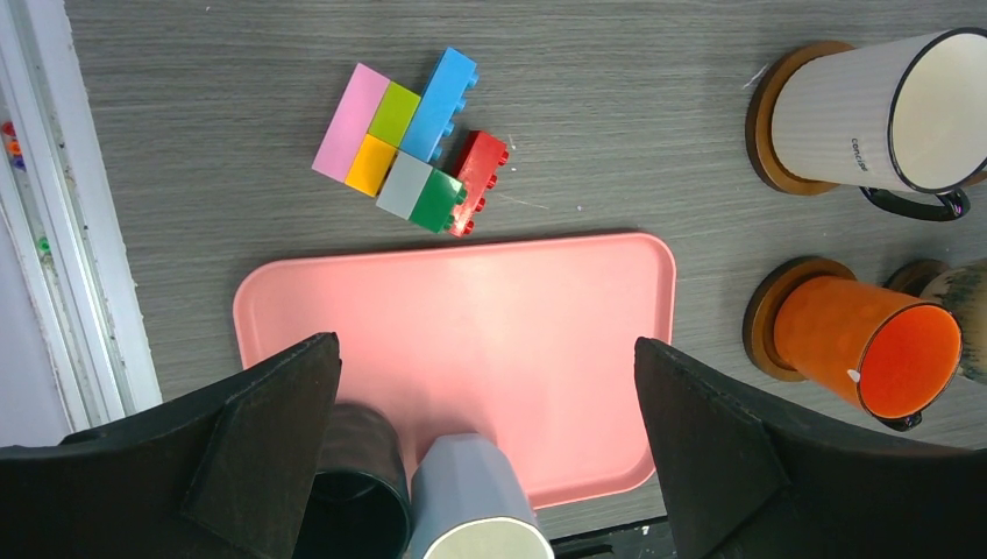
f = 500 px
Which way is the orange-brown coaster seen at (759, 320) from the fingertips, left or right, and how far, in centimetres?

21.9cm to the right

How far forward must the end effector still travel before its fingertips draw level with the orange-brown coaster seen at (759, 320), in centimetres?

15.5cm

